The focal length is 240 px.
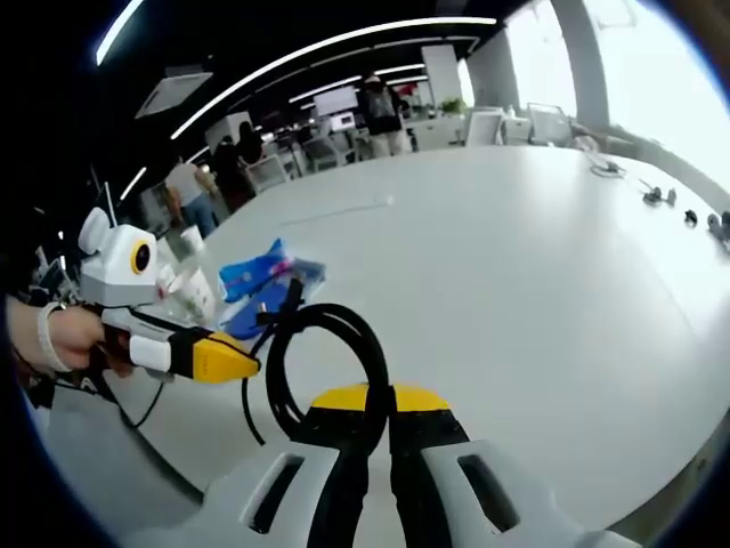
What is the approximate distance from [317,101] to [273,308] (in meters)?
3.53

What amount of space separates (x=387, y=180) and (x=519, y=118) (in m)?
2.77

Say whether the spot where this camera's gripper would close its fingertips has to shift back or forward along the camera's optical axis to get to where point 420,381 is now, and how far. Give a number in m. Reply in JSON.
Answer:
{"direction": "forward", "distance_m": 0.063}

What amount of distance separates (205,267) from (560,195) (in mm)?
876

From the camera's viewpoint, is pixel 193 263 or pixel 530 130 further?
pixel 530 130

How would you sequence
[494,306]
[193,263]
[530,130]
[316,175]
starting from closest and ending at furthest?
1. [494,306]
2. [193,263]
3. [316,175]
4. [530,130]

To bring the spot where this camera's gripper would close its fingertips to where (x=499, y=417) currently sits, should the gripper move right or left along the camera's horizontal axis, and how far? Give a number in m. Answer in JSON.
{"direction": "right", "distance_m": 0.083}

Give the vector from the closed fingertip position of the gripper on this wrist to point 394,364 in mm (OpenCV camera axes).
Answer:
(5, 23, 83)

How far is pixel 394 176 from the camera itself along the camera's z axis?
692 millimetres

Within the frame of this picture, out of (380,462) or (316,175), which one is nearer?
(380,462)

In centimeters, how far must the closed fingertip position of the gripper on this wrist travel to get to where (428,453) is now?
7.4

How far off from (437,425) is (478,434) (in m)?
0.11

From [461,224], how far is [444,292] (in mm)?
167

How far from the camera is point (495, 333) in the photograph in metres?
0.21

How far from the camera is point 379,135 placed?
2.43 metres

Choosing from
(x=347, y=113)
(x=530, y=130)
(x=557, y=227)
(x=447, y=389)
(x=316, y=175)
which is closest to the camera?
(x=447, y=389)

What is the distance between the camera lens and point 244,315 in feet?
1.00

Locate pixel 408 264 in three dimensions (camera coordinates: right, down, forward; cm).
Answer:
(4.5, -1.9, 32.3)

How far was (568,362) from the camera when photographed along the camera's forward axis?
155 mm

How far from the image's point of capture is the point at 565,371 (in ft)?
0.49

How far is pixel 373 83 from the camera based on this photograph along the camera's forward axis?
1.97m

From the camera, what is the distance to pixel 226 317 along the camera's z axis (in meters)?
0.31

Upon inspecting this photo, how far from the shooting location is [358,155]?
291.3cm

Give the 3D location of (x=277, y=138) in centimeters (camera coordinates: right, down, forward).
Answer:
(-145.2, -207.2, 293.6)

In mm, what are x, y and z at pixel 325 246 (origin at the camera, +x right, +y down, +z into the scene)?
(-90, -59, 427)

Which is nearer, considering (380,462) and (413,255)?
(380,462)

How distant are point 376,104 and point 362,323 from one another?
8.985 feet
